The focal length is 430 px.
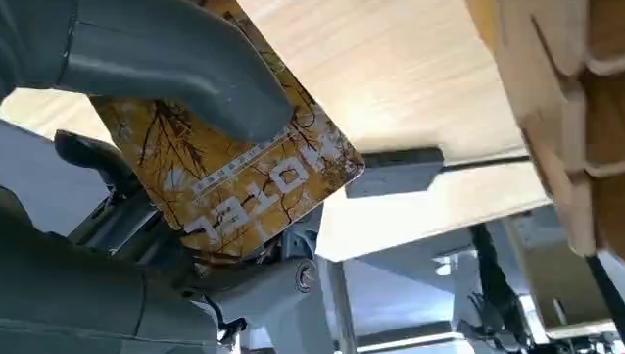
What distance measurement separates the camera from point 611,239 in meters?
0.120

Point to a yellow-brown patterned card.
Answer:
(240, 171)

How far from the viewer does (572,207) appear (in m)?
0.113

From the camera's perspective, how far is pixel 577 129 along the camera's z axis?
0.319 ft

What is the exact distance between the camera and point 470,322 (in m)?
1.783

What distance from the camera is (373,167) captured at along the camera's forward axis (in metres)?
0.319

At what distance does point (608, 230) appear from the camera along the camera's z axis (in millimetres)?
121

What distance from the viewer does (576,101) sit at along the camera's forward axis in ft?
0.306

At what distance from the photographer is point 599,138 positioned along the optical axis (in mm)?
101
